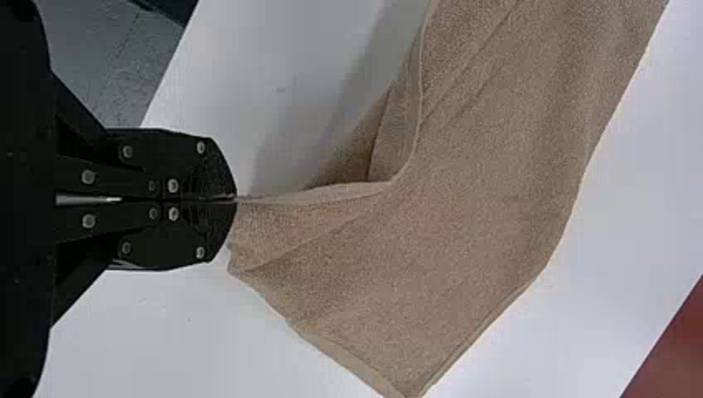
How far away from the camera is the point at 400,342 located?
331 mm

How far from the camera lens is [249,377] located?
1.007 ft

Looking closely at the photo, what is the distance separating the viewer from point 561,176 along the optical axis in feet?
1.07

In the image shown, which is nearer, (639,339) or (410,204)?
(410,204)

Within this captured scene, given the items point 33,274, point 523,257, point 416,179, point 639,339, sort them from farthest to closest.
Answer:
1. point 639,339
2. point 523,257
3. point 416,179
4. point 33,274

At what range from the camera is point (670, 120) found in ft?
1.17

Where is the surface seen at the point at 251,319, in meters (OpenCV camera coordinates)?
(-0.087, 0.100, 0.294)

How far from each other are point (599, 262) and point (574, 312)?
0.198ft

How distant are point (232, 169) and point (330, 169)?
2.81 inches

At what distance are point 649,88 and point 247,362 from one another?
1.461ft

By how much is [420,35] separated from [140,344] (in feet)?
1.04

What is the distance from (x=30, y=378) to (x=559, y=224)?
14.78 inches

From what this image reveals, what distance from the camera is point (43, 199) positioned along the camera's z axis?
0.338 ft

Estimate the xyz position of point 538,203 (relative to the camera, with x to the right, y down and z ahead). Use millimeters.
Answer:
(167, 5, 331)

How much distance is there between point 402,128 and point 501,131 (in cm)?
9.0

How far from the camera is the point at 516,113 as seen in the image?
300 millimetres

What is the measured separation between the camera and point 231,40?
0.787 feet

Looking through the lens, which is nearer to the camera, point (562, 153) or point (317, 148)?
point (317, 148)

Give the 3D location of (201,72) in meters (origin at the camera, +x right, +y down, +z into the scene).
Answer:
(-0.104, -0.084, 0.240)

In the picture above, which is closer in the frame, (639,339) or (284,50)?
(284,50)

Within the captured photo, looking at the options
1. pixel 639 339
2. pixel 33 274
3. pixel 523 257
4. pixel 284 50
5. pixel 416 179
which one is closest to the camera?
pixel 33 274

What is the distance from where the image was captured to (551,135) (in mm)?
313

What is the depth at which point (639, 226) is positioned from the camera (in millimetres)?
382
